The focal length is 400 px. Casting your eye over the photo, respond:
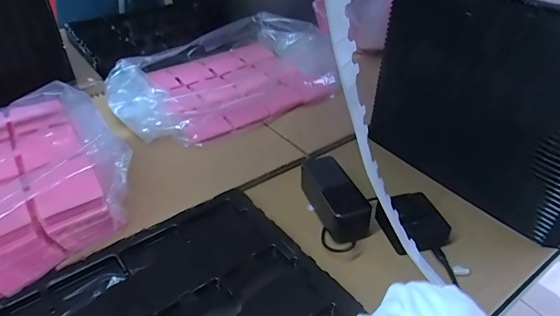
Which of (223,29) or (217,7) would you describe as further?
(217,7)

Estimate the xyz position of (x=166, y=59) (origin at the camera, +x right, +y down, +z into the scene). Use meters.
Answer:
(-0.266, -0.230, 0.943)

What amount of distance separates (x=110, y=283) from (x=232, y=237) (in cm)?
15.3

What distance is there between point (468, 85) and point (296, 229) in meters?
0.35

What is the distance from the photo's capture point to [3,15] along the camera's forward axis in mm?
731

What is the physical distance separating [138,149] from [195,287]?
0.974ft

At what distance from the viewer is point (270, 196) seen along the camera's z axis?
0.59 meters

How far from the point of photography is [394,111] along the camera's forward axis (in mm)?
811

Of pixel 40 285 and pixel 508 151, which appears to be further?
pixel 508 151

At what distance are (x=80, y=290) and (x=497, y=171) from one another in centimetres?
69.6

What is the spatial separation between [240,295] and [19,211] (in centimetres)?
27.9

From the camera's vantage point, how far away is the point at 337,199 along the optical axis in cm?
54.7

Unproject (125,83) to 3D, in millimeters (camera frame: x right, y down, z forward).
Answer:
(-307, -149, 801)

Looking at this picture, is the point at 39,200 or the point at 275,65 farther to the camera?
the point at 275,65

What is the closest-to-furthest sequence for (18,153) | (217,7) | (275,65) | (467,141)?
(18,153)
(467,141)
(275,65)
(217,7)

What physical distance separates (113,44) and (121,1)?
0.21 meters

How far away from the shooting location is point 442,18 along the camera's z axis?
58.1 cm

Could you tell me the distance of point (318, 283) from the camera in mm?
472

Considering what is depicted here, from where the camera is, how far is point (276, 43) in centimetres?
96.5

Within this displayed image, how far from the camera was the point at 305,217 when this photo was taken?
58.6cm

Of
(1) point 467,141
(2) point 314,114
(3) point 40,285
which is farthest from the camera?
(2) point 314,114

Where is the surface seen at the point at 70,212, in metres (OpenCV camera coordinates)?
(-0.257, 0.067, 0.494)

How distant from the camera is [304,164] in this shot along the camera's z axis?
62.0cm
